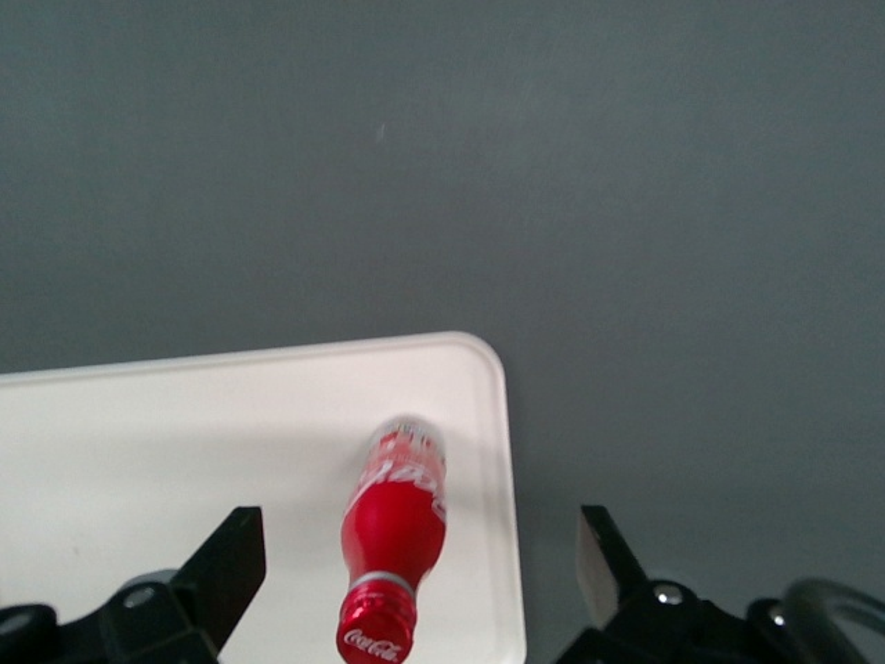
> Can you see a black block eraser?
no
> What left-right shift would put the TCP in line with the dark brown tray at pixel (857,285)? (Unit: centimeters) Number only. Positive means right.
dark brown tray not visible
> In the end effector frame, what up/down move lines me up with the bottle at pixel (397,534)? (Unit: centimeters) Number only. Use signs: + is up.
-5.0
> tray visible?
yes
